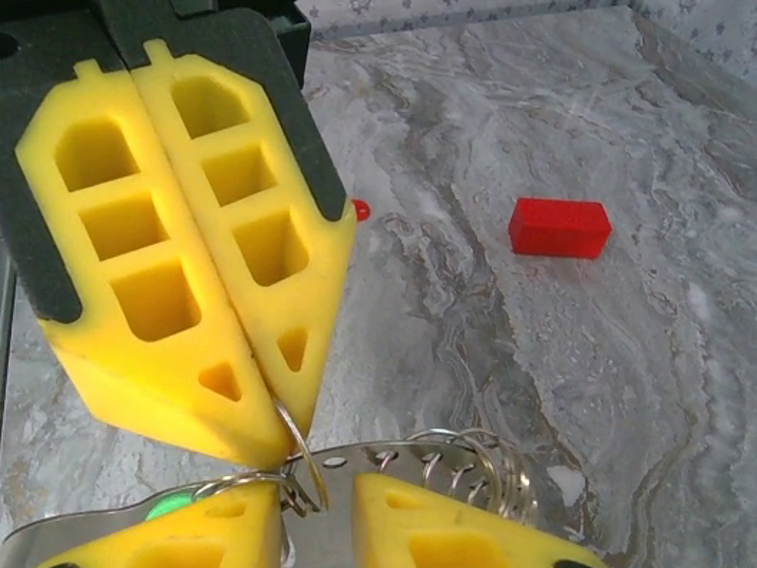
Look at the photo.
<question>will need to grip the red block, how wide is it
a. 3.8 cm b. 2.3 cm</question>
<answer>a</answer>
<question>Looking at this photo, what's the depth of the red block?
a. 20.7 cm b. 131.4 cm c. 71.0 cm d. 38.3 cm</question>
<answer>d</answer>
